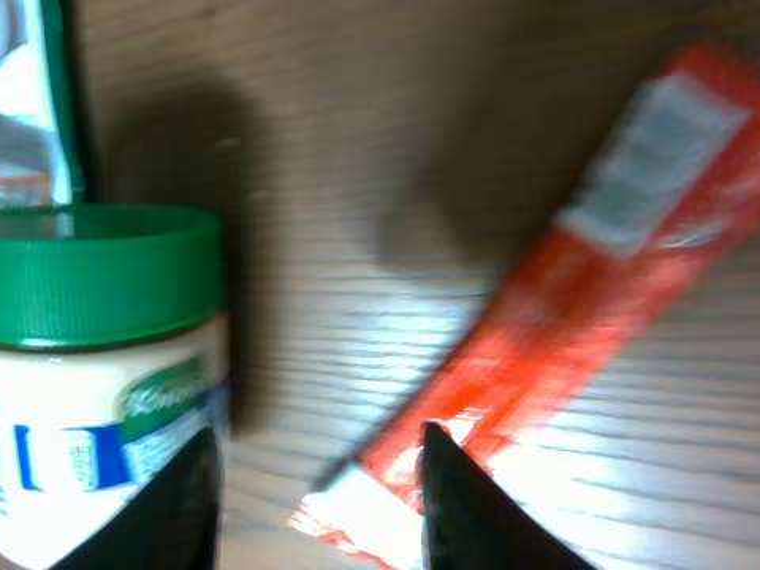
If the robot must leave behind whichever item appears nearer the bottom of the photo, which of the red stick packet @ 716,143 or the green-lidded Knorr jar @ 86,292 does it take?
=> The red stick packet
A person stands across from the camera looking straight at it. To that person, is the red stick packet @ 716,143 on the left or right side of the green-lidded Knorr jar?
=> Left
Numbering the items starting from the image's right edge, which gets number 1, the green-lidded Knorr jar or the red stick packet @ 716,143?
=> The red stick packet
